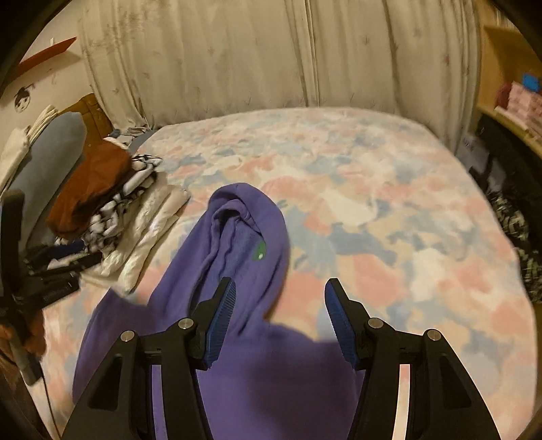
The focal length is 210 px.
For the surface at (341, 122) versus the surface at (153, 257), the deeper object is the surface at (341, 122).
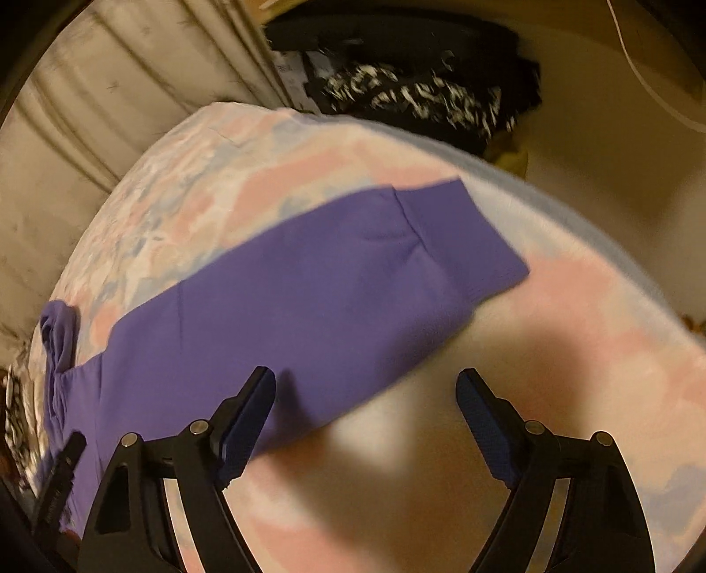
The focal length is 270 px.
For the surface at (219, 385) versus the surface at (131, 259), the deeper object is the surface at (131, 259).
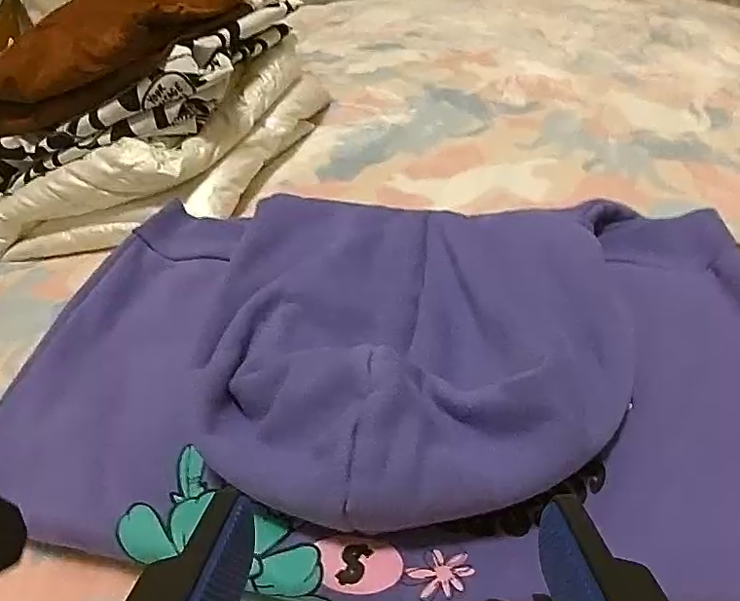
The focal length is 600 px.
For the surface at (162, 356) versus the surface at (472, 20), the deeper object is the surface at (472, 20).
